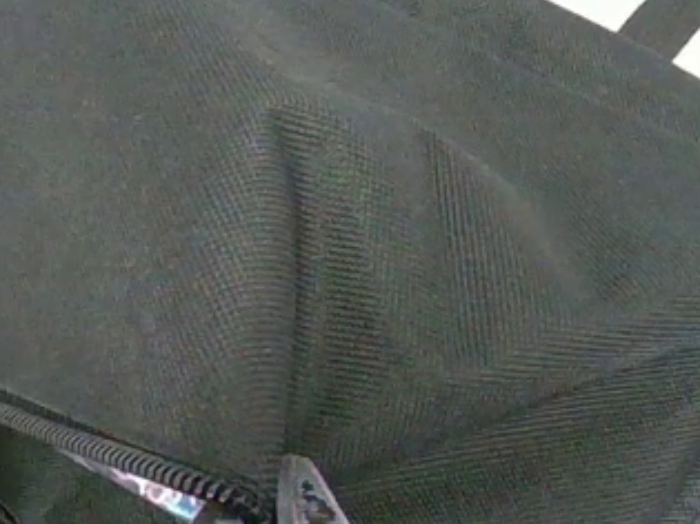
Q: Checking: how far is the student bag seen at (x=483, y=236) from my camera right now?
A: approximately 7.9 inches
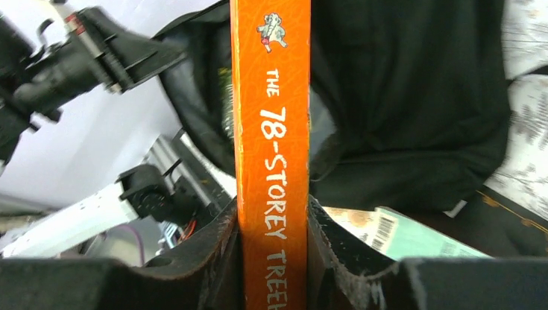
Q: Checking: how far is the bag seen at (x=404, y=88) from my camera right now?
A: approximately 14.7 inches
